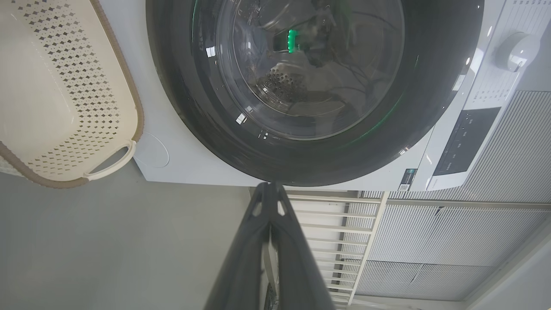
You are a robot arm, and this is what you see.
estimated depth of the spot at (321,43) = 34.5 centimetres.
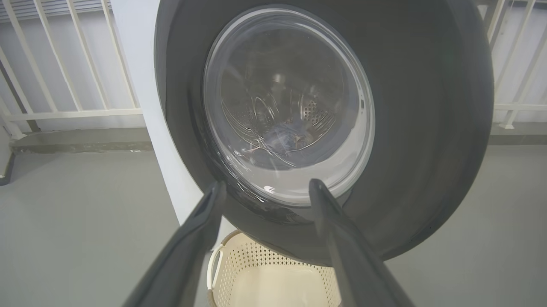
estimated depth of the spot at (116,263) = 59.9 centimetres.
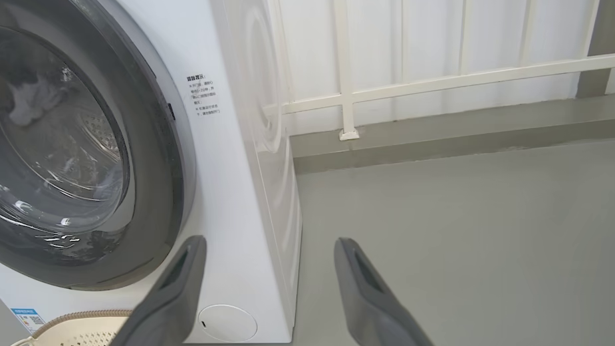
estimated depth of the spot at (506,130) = 107.5 centimetres.
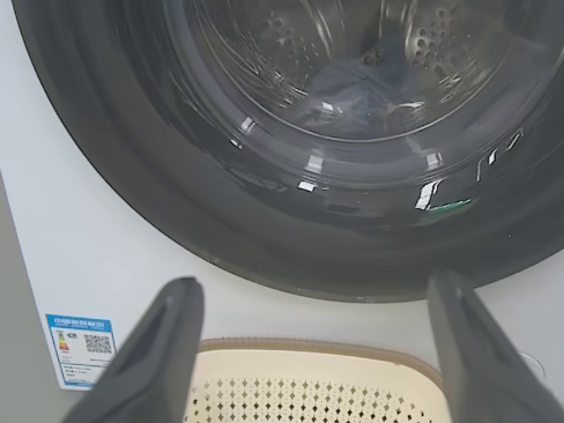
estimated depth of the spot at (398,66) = 44.2 centimetres.
